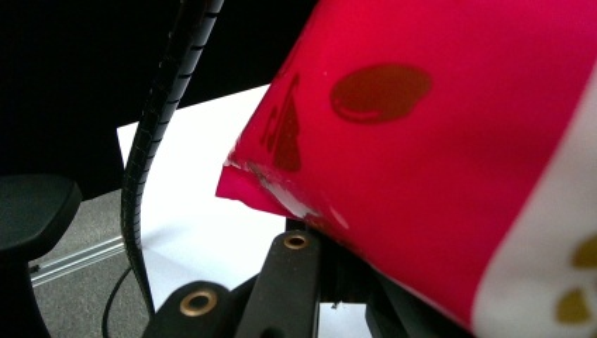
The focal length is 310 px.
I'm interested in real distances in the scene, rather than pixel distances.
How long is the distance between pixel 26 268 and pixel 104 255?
93.0 centimetres

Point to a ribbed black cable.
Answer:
(155, 141)

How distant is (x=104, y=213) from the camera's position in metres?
1.235

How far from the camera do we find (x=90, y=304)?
0.935 metres

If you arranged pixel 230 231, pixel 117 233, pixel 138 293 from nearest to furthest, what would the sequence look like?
pixel 230 231 < pixel 138 293 < pixel 117 233

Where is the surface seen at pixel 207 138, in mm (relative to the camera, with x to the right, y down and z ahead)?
(-96, -33, 327)

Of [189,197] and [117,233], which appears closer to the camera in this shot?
[189,197]

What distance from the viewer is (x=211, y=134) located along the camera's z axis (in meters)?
0.333

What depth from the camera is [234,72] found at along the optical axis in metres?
0.982

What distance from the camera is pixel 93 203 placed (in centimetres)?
128.5

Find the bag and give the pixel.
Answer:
(435, 141)

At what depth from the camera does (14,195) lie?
0.801 ft

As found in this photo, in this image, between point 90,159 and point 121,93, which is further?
point 90,159

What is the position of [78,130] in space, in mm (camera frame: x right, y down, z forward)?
(-655, -118, 907)

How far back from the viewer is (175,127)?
1.159ft

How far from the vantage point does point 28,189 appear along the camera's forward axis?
9.85 inches

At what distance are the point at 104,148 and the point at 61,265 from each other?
0.458 m

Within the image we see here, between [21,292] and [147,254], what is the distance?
15.7 cm

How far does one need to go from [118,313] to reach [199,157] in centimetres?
87.3
